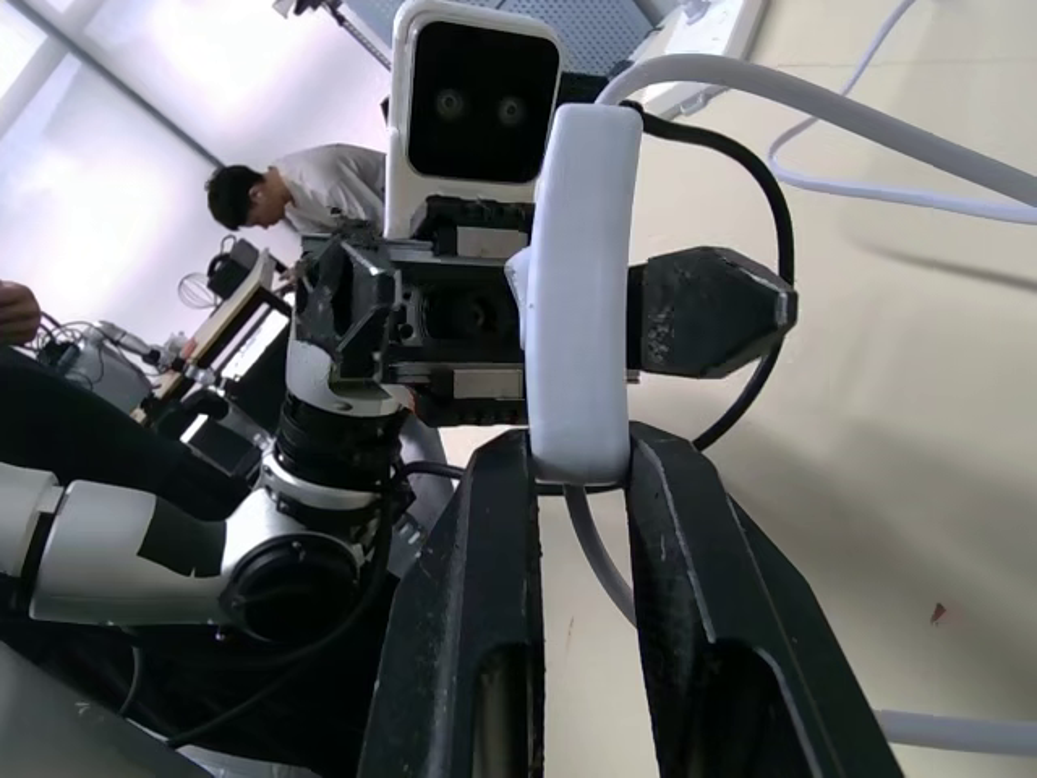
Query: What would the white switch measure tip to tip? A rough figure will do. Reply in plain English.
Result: It's about 5 centimetres long.
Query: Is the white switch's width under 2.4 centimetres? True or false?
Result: True.
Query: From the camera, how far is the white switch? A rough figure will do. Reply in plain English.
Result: I'd say 9 centimetres.
